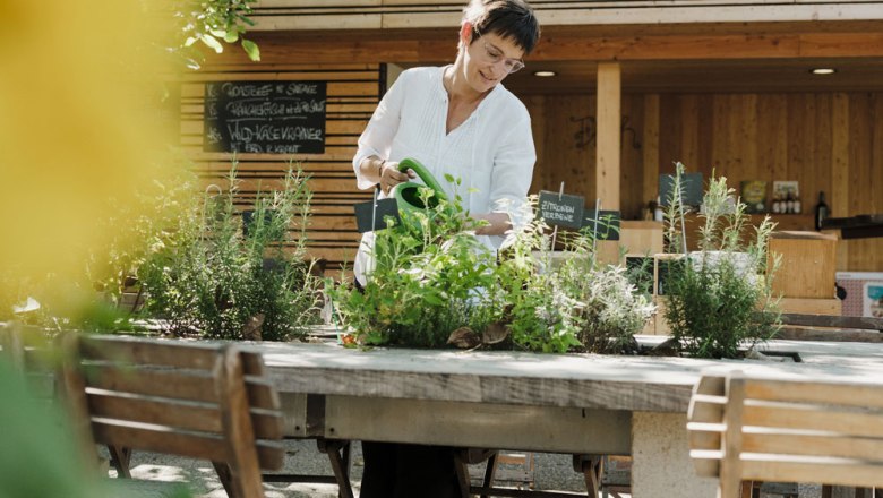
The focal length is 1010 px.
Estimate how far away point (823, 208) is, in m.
9.89
